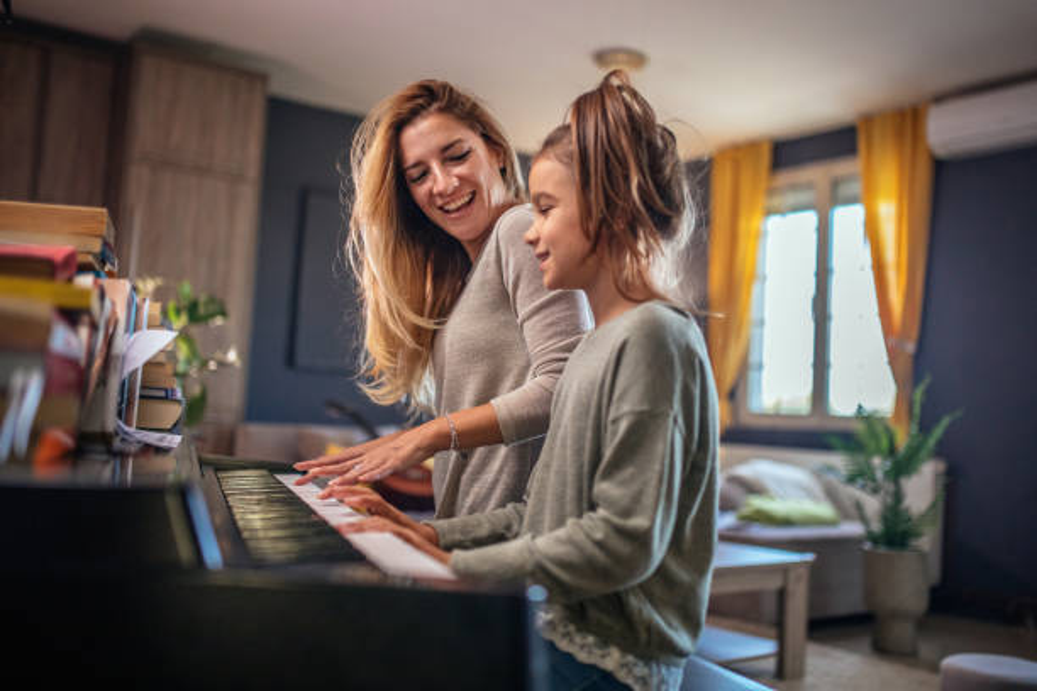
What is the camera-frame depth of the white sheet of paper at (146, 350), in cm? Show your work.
Edge pixels: (121, 375), (177, 332)
Real size across the line of sight ≈ 8.4 cm
Size in pixels = √((177 − 121)² + (375 − 332)²) = 71 px
Focal length ≈ 870 px
Depth = focal length × real size / size in pixels = 870 × 8.4 / 71 = 102.9 cm
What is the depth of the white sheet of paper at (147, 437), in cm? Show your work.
Edge pixels: (115, 430), (179, 444)
Real size across the line of sight ≈ 8.4 cm
Size in pixels = √((179 − 115)² + (444 − 430)²) = 66 px
Depth = focal length × real size / size in pixels = 870 × 8.4 / 66 = 110.7 cm
